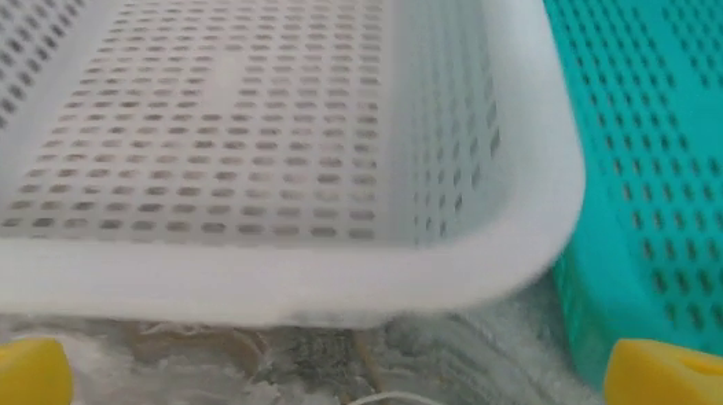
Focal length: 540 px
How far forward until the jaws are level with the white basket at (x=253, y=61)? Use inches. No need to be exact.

around 9 inches

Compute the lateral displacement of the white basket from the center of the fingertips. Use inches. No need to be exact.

left 2 inches

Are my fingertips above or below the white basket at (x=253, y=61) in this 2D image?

below

